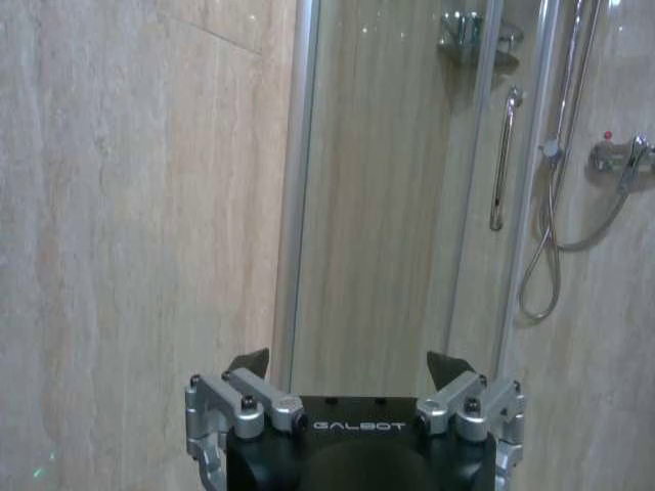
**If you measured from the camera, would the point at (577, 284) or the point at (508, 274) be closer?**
the point at (508, 274)

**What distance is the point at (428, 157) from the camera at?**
54.0 cm

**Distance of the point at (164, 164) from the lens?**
51.7 cm

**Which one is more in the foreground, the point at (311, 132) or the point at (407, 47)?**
the point at (407, 47)

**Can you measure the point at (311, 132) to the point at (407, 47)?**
22.0 cm

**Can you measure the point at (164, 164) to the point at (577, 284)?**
115.0 cm

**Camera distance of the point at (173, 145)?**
52.4 cm

